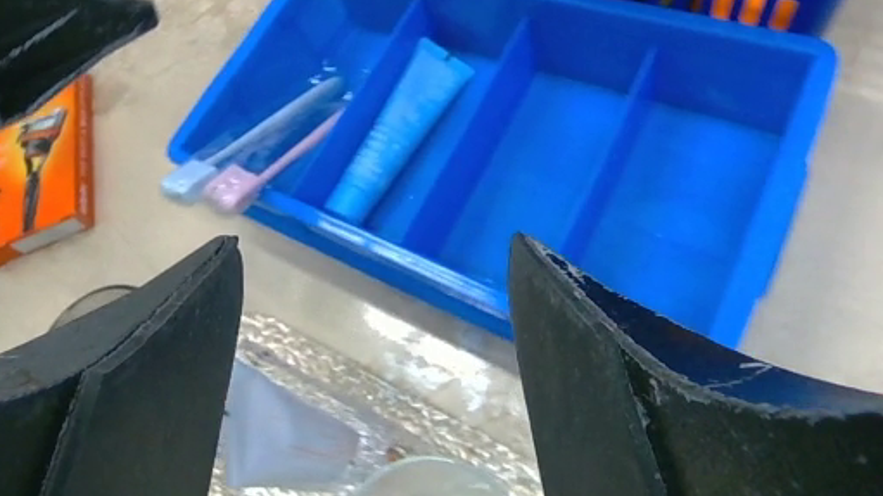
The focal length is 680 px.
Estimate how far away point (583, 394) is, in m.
0.093
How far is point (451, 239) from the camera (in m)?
0.441
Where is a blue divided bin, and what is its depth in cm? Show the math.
Pixel: (631, 135)
Edge pixels: (206, 95), (792, 213)
Span in the image = sqrt((792 - 206)**2 + (213 - 95)**2) = 598 px
Actual span ~ 35.0 cm
Depth = focal length * actual span / span in the image = 680 * 35.0 / 598 = 39.8 cm
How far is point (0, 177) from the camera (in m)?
0.578
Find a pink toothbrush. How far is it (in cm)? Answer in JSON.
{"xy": [235, 187], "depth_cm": 38.5}
